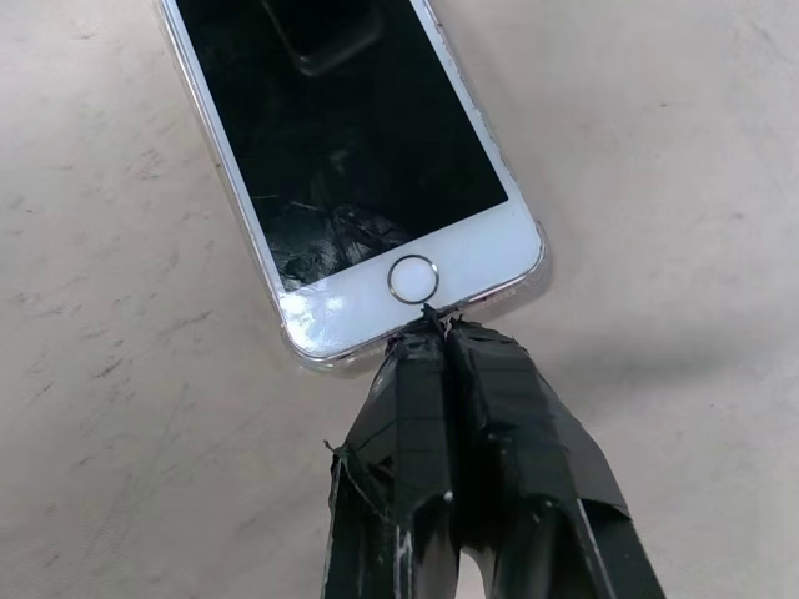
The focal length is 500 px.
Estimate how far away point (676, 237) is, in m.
0.113
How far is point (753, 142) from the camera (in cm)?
11.6
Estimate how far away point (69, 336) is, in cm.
11.4
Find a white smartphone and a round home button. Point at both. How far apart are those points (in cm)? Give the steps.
White smartphone: at (376, 199), depth ≈ 10.7 cm
Round home button: at (412, 275), depth ≈ 10.5 cm
Offset across the image ≈ 1.8 cm
Depth offset = 10.7 - 10.5 = 0.2 cm
Distance = sqrt(offset across the image^2 + depth offset^2) = sqrt(1.8^2 + 0.2^2) = 1.8 cm
